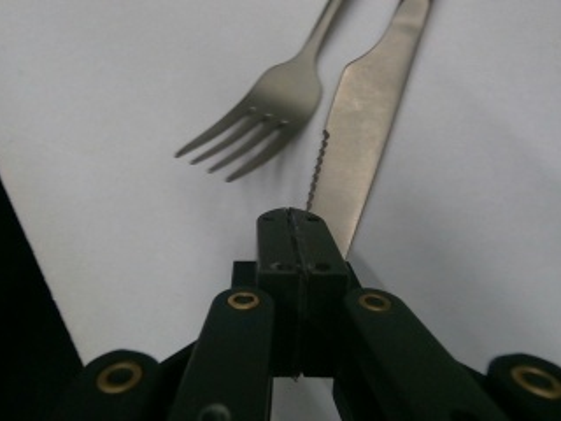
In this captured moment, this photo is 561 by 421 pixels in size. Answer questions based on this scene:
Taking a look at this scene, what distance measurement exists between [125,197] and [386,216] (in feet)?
0.266

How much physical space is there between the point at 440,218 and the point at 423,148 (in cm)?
2.3

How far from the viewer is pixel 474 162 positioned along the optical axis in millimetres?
119

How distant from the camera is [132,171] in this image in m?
0.122

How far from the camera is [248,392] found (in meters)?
0.048

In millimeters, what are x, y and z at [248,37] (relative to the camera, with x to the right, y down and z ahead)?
(-12, -63, 139)

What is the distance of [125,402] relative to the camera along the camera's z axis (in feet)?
0.156

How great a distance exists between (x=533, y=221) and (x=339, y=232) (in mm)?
54

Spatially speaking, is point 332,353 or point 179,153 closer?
point 332,353

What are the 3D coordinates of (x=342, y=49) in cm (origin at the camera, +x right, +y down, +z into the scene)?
(2.2, -5.6, 13.5)

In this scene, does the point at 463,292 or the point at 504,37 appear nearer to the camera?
the point at 463,292

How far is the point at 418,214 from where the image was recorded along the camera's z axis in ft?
0.374

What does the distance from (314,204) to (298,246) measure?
3.6 centimetres

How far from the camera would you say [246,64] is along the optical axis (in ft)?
0.442

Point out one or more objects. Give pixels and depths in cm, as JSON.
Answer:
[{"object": "knife", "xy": [369, 114], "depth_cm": 12.5}, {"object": "fork", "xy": [272, 106], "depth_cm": 12.6}]

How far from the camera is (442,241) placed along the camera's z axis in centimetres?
11.1

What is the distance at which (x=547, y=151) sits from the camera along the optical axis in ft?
0.391

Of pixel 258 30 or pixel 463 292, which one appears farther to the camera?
pixel 258 30
